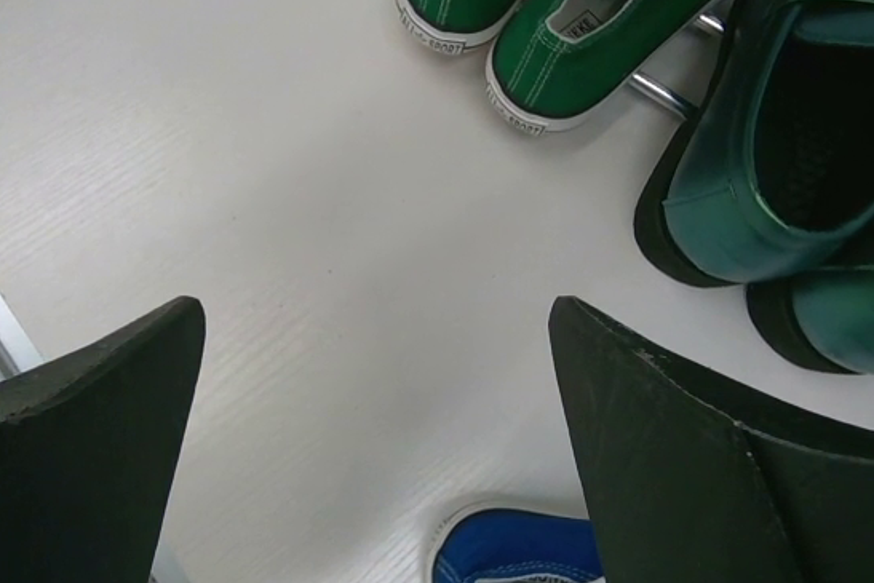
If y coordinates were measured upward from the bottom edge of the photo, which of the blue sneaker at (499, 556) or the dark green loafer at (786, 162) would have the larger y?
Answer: the dark green loafer
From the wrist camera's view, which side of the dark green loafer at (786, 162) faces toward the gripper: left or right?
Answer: left
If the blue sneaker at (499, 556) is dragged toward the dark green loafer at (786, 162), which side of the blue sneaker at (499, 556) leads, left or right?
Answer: right
